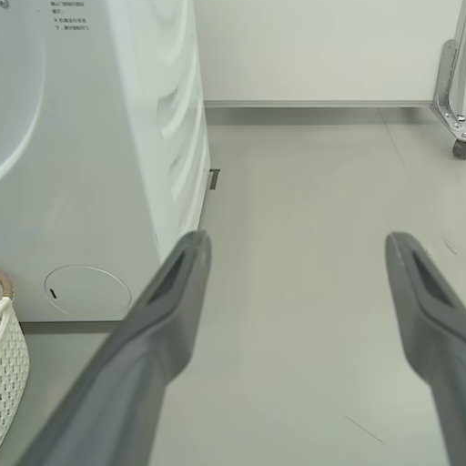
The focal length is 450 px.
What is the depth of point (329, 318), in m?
0.651
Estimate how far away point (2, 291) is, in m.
0.504
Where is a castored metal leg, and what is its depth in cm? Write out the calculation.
Location: (440, 106)
Endpoints: (441, 56), (458, 158)
Apparent size = sqrt((458 - 441)^2 + (158 - 56)^2) = 103 px
Real size ≈ 24.7 cm
Depth = focal length * real size / apparent size = 450 * 24.7 / 103 = 107.9 cm
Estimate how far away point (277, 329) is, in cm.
63.6
